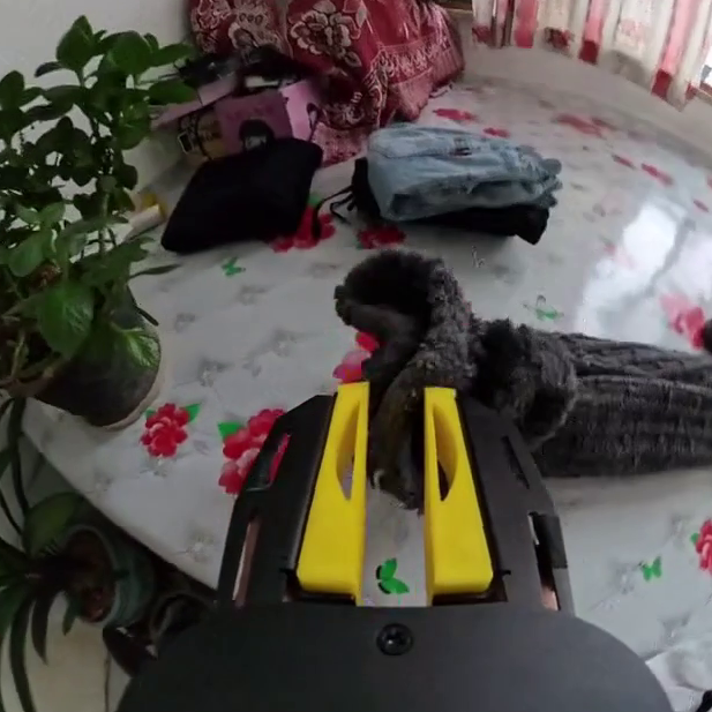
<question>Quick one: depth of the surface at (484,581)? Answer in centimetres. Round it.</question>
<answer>5</answer>
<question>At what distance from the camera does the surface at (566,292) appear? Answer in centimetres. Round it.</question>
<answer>42</answer>
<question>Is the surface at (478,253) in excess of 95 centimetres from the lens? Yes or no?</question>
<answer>no</answer>
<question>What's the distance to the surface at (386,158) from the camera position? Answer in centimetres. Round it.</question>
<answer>44</answer>
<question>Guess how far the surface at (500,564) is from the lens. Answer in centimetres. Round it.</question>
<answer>6</answer>
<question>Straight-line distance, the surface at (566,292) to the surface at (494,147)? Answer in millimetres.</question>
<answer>247</answer>
